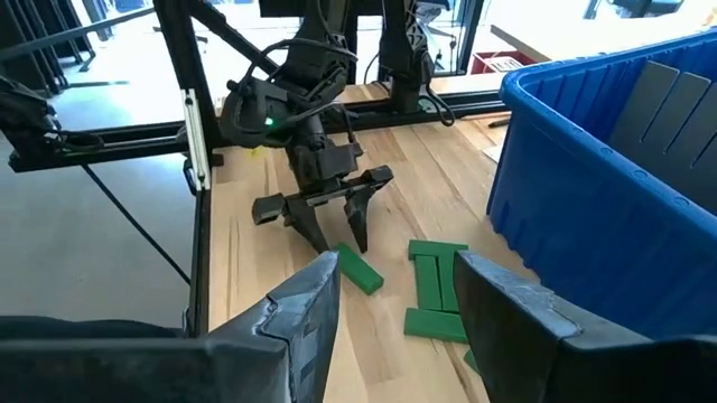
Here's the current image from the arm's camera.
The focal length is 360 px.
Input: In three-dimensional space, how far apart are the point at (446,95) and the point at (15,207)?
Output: 182.8 centimeters
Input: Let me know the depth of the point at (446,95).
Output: 76.4 centimeters
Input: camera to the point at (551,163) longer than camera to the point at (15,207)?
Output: no
